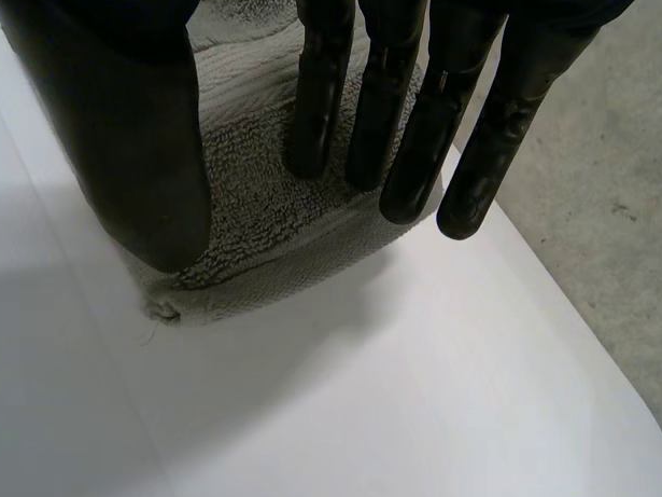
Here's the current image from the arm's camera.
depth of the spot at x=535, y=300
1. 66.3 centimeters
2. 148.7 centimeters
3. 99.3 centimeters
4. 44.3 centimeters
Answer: 4.
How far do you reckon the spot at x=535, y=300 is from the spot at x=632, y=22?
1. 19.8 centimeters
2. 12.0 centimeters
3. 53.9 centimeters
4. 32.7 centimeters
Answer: 4.
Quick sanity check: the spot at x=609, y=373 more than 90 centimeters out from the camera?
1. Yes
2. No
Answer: 2.
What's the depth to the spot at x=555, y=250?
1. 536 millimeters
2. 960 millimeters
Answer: 1.
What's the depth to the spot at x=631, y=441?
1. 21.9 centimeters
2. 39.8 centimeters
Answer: 2.
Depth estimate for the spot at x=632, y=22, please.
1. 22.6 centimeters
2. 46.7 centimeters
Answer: 2.
